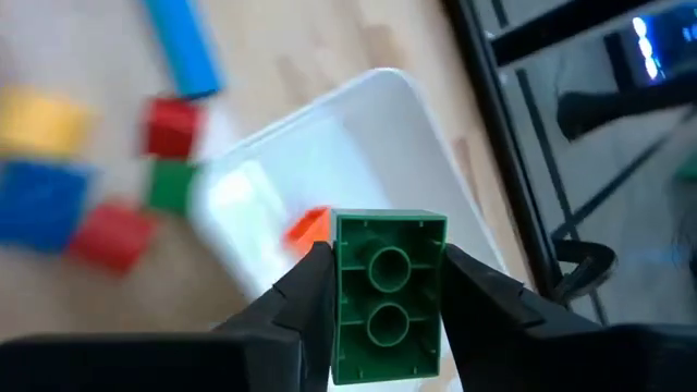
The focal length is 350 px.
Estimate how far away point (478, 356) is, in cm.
7.4
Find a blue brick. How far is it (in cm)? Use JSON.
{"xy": [41, 186], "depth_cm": 17.3}
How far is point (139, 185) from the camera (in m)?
0.207
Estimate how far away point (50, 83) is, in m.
0.189
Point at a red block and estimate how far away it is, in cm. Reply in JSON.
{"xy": [110, 243], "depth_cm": 18.3}
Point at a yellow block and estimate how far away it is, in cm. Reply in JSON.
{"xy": [45, 121], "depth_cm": 17.7}
